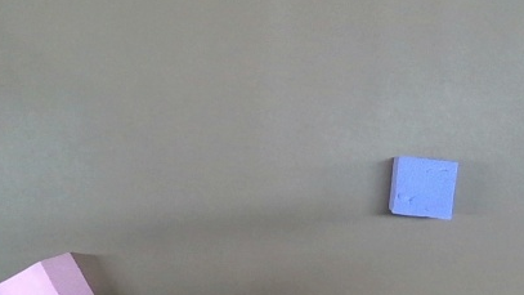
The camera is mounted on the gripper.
What distance separates the pink block @ (44, 290) from the purple block @ (422, 192) in millimeters? Roughly is fine. 411
Any idea how wide the purple block @ (422, 192) is in millimeters? Roughly is fine. 63
